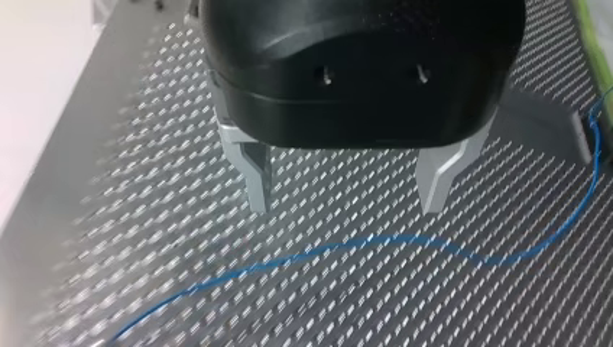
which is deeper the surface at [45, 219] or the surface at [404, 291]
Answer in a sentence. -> The surface at [404, 291], it's more distant.
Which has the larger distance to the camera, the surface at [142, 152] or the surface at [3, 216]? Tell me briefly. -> Looks like the surface at [142, 152].
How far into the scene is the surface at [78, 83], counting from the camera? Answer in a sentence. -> That's 432 mm.
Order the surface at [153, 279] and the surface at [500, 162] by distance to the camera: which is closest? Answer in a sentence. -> The surface at [153, 279] is nearer.
